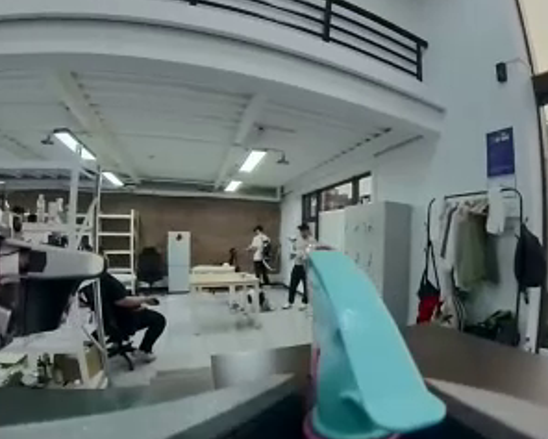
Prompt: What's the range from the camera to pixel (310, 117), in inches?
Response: 132 inches.

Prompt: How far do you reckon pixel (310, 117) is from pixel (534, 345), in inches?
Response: 136 inches.

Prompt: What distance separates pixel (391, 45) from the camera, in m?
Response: 2.79 meters.

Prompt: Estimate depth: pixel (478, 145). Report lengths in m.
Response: 2.17 meters.

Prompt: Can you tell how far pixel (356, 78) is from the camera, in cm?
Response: 236 centimeters.

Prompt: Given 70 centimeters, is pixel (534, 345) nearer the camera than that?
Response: No.

